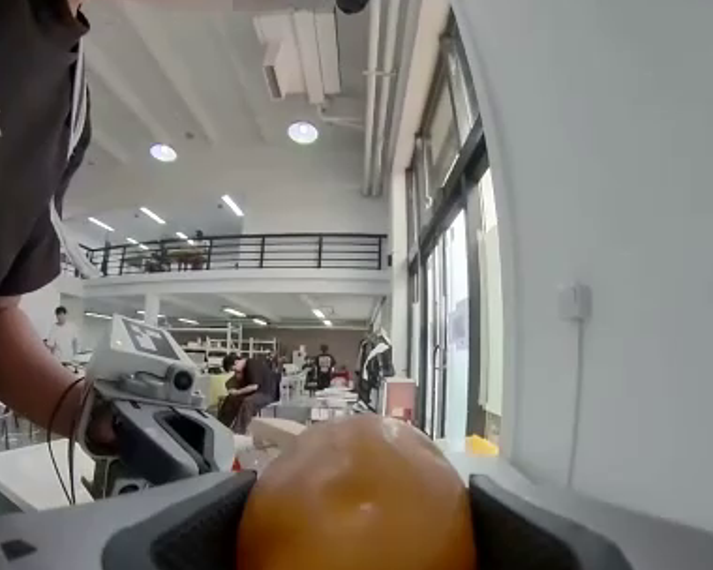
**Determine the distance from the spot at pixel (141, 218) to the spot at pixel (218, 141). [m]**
2.26 metres

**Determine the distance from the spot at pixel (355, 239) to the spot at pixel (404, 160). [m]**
1.62 metres

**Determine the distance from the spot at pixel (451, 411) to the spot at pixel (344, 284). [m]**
3.17 metres

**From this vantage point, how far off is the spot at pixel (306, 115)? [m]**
4.55 metres

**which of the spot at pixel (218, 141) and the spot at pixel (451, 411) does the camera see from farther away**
The spot at pixel (218, 141)

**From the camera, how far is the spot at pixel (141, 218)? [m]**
5.19 metres

